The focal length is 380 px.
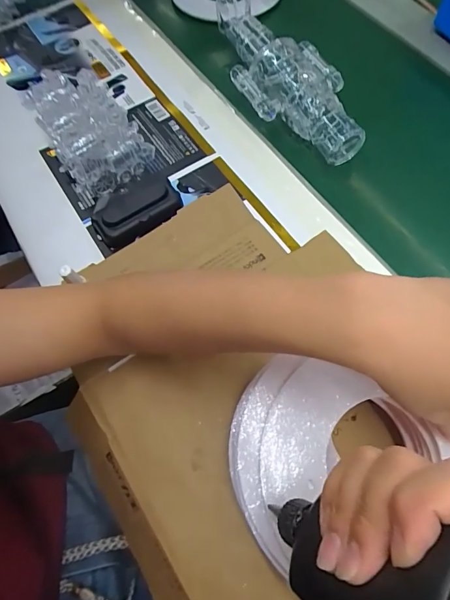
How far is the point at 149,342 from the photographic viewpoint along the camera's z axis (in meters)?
0.319

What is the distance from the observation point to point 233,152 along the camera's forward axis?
0.517 m

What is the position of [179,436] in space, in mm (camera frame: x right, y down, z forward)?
(-44, 131, 365)

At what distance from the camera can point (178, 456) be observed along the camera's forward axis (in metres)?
0.359

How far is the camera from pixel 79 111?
1.381 feet

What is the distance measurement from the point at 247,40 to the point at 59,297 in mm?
467

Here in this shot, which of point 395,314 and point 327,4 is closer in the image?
point 395,314

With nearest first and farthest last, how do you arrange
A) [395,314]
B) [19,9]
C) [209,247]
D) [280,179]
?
1. [395,314]
2. [209,247]
3. [280,179]
4. [19,9]

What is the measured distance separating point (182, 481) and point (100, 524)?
0.450 ft

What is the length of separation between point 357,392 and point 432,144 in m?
0.457

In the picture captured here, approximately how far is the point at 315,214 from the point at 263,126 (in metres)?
0.186

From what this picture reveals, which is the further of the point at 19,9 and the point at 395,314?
the point at 19,9

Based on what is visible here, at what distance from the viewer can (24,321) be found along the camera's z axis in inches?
11.82

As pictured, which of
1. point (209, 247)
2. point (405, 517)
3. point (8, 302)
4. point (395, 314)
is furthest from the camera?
point (209, 247)

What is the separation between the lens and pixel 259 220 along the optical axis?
46.7 cm

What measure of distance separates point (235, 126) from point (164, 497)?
45.9 cm

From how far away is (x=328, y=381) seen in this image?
292 millimetres

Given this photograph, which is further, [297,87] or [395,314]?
[297,87]

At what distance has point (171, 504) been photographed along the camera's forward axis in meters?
0.340

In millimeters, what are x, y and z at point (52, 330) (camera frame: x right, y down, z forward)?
(-138, 24, 306)

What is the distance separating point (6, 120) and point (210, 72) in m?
0.379

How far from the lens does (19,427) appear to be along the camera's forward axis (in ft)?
1.549

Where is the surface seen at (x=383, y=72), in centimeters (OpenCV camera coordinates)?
(25.0, -36.0, 60.5)
